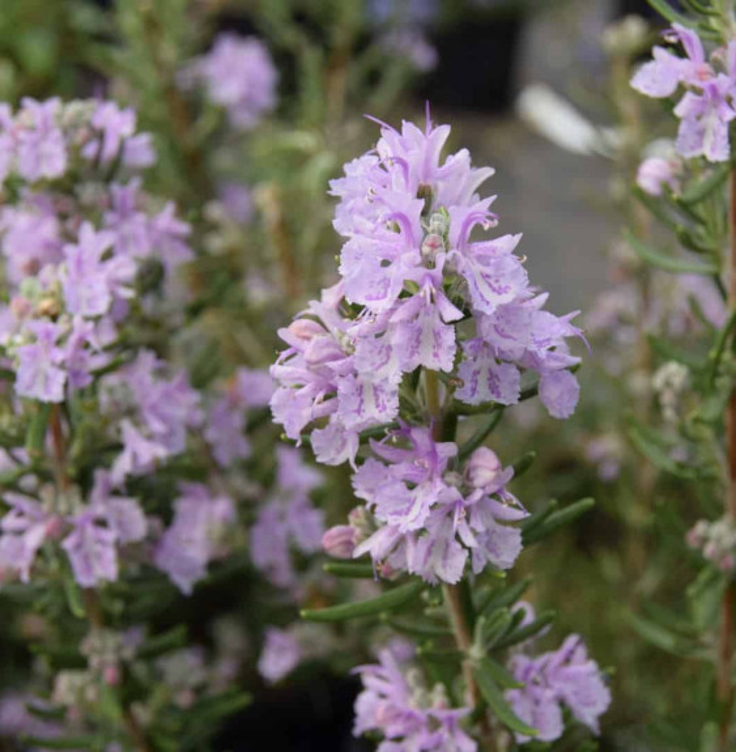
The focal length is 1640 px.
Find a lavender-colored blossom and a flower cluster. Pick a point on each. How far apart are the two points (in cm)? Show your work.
Lavender-colored blossom: at (435, 510), depth ≈ 22.3 cm
Flower cluster: at (412, 402), depth ≈ 22.8 cm
Difference across the image ≈ 1.5 cm
Depth difference = 22.8 - 22.3 = 0.5 cm
Distance = √(difference across the image² + depth difference²) = √(1.5² + 0.5²) = 1.6 cm
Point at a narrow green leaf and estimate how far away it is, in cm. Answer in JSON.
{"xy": [368, 604], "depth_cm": 24.4}
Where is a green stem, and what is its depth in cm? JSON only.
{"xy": [458, 590], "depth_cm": 24.2}
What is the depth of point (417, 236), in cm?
21.2
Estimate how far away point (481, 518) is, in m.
0.224
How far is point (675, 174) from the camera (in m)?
0.273
